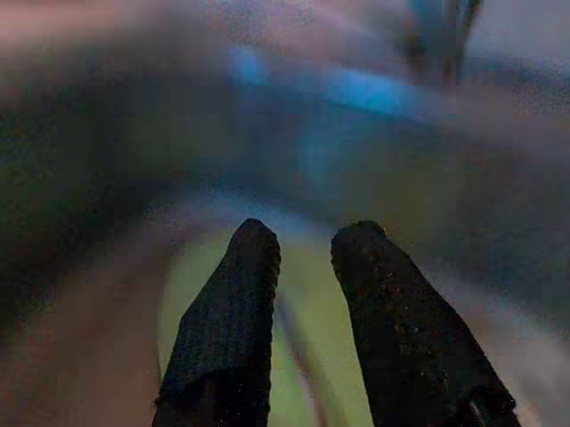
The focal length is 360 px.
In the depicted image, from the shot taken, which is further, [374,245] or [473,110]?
[473,110]

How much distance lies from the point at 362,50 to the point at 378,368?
1.075 ft

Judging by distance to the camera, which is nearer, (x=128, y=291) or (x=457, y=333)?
(x=457, y=333)

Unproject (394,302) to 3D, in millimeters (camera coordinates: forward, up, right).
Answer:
(68, -18, 21)

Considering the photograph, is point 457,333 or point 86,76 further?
point 86,76

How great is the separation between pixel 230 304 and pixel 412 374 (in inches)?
1.34

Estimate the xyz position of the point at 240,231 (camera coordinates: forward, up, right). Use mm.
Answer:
(98, -6, -12)

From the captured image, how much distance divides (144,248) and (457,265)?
0.954 ft

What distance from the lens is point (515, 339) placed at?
0.291 m

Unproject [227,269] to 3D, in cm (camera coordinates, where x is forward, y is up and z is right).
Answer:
(7.8, -1.3, -1.2)

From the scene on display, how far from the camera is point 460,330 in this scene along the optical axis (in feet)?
0.205

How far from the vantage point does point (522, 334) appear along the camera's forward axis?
0.293 meters

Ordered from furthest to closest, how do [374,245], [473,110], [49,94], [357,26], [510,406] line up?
[357,26]
[473,110]
[49,94]
[374,245]
[510,406]

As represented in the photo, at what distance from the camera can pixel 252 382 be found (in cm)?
6.1

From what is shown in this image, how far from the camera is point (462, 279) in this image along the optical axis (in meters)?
0.332

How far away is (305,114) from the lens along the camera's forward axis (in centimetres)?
30.7

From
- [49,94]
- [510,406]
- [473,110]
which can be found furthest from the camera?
[473,110]

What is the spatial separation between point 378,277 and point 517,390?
257mm

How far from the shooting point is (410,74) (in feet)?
0.999

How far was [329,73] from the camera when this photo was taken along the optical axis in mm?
304

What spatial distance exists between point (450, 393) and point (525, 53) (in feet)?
1.185

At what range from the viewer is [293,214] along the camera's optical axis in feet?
1.200
